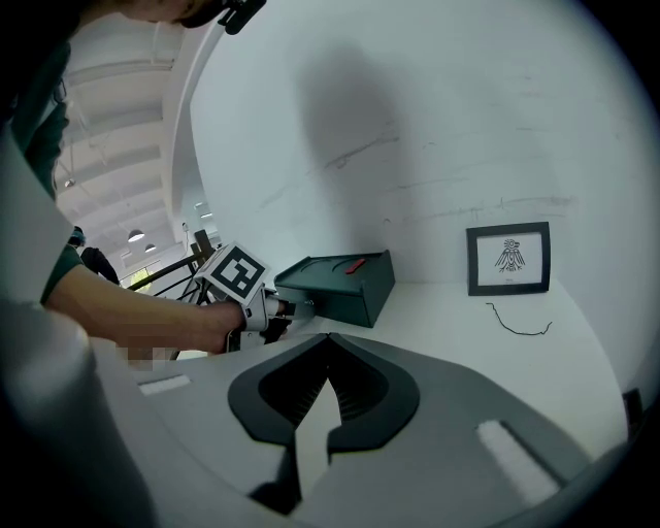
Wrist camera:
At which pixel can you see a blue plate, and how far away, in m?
I can't see the blue plate here.
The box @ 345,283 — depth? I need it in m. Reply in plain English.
The depth is 0.261 meters.
